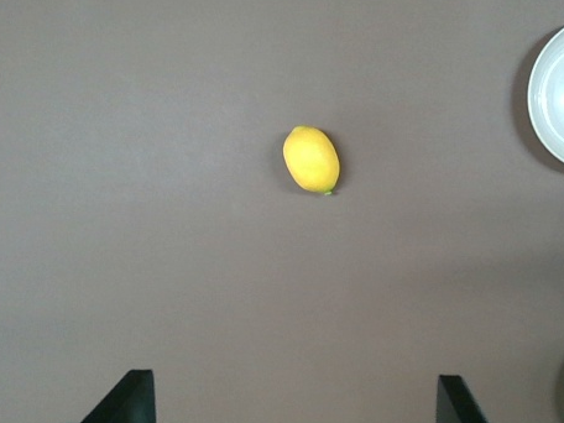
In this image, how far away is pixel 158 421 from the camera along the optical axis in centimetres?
69.2

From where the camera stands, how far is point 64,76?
0.662m

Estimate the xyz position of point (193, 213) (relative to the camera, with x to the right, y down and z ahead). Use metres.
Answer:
(-0.117, 0.003, 0.660)

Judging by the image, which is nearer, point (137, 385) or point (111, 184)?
point (137, 385)

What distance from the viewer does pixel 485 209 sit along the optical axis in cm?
61.4

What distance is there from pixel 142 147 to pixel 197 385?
1.102 ft

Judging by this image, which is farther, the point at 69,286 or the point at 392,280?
the point at 69,286

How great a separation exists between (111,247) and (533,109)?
587mm

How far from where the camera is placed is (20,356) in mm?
706

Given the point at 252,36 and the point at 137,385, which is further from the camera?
the point at 252,36

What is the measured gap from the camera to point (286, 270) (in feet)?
2.139

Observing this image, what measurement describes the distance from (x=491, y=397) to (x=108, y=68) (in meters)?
0.684

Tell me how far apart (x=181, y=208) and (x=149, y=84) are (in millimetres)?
168

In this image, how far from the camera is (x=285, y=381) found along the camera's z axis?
2.185 feet

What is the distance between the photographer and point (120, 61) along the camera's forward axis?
65.2 cm

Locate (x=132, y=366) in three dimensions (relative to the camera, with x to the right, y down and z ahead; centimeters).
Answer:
(-20.7, 21.8, 68.9)

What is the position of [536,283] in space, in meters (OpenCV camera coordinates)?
(0.343, 0.098, 0.614)

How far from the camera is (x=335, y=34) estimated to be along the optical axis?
0.617 meters

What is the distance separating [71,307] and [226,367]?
232 millimetres

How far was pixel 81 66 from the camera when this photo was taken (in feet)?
2.162

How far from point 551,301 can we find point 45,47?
75.6 cm
